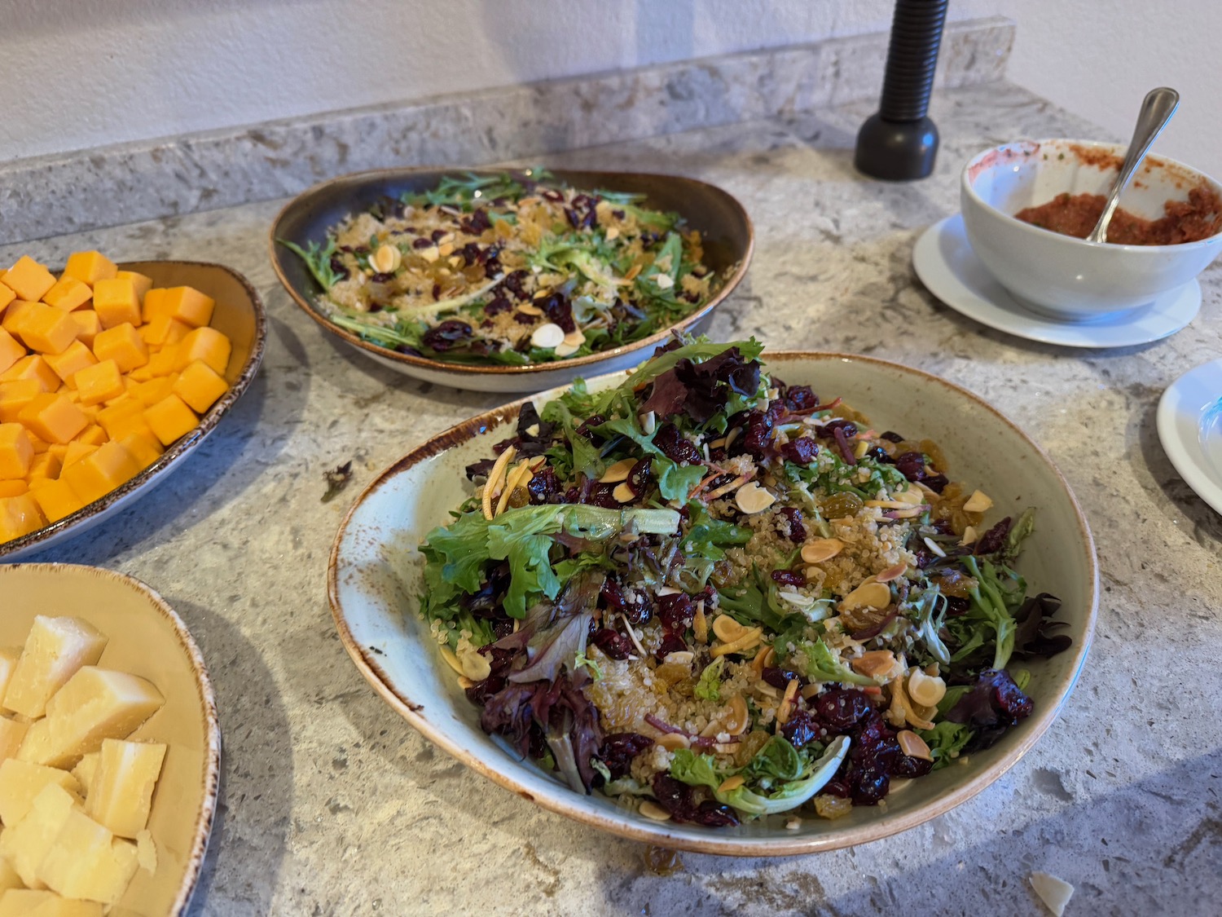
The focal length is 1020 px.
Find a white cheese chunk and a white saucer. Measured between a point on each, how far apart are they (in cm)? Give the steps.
White cheese chunk: at (90, 716), depth ≈ 33.3 cm
White saucer: at (1011, 317), depth ≈ 52.6 cm
Offset in the image plane ≈ 40.9 cm
Depth offset = 52.6 - 33.3 = 19.3 cm
Total distance = √(offset in the image plane² + depth offset²) = √(40.9² + 19.3²) = 45.2 cm
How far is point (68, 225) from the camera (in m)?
0.63
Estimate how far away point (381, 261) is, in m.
0.55
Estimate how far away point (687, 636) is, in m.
0.35
